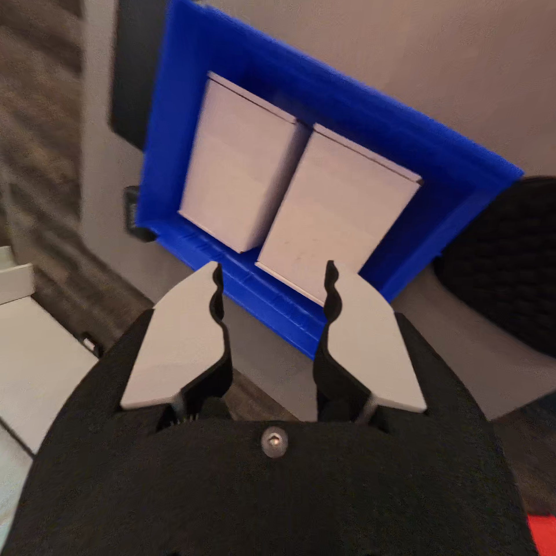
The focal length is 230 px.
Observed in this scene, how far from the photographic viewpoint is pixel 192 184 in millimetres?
283

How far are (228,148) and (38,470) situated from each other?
10.62 inches

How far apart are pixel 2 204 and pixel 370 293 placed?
3445mm

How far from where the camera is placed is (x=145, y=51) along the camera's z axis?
310 millimetres

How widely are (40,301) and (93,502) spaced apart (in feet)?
12.07

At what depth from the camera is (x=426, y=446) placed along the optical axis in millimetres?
52

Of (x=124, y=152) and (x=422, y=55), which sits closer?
(x=422, y=55)

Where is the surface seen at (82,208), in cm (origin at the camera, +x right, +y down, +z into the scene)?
(-40.1, -14.3, 48.0)

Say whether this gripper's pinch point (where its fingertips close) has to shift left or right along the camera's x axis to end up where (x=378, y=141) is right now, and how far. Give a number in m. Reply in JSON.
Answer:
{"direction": "right", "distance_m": 0.097}

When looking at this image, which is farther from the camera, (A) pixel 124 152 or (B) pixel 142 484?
(A) pixel 124 152

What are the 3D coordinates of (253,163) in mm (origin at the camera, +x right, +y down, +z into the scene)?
(-26, -120, 244)

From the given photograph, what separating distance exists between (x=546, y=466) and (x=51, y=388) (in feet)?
11.07

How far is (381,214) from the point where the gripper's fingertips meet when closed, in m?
0.13

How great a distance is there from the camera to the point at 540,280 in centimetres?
21.2

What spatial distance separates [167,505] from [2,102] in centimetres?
281.4

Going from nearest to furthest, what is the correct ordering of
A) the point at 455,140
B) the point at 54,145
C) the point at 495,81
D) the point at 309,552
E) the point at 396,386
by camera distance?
the point at 309,552 < the point at 396,386 < the point at 455,140 < the point at 495,81 < the point at 54,145

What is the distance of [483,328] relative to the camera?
0.854 ft

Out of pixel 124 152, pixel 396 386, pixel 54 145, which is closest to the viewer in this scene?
pixel 396 386

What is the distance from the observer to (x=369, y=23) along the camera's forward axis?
0.700ft

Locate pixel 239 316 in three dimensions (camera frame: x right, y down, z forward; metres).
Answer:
(-0.067, 0.066, 0.407)

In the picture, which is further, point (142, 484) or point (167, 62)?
point (167, 62)

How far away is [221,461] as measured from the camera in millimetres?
46

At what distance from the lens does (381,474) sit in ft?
0.15

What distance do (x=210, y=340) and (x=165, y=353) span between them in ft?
0.04

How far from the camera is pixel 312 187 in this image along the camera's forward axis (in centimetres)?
22.8

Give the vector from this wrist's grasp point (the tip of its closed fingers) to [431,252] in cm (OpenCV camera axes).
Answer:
(14.1, -1.5, 6.9)

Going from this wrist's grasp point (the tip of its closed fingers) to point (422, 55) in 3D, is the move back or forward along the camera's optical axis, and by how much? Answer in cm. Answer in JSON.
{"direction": "forward", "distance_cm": 6.2}
